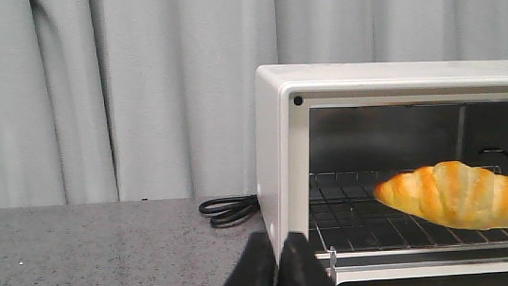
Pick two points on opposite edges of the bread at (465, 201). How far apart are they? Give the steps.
Actual size ≈ 5.6 cm
Endpoints: (458, 227), (475, 168)
Size in pixels = √((475 - 458)² + (227 - 168)²) = 61 px
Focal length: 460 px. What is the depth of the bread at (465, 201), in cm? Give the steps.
Distance = focal length · actual size / size in pixels = 460 · 5.6 / 61 = 42.2 cm
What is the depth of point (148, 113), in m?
0.672
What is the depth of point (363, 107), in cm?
40.2
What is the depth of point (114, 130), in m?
0.673
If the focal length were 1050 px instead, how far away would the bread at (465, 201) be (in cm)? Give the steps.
Distance = focal length · actual size / size in pixels = 1050 · 5.6 / 61 = 96.4 cm
